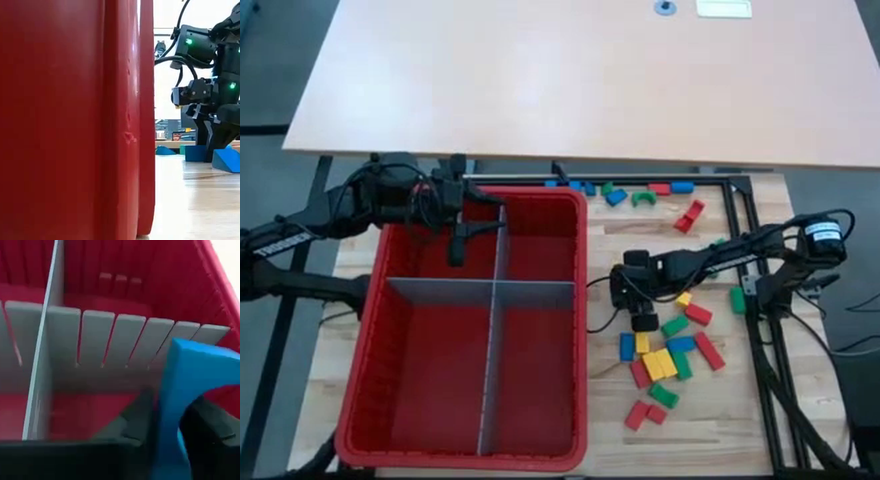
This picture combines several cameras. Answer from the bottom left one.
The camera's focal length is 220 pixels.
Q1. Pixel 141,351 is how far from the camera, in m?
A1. 0.25 m

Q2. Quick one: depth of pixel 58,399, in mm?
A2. 311 mm

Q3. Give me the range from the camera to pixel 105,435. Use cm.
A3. 6 cm

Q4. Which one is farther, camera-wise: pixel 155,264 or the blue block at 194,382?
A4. pixel 155,264

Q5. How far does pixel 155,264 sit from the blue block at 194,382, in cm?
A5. 34 cm

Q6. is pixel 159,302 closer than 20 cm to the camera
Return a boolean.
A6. false

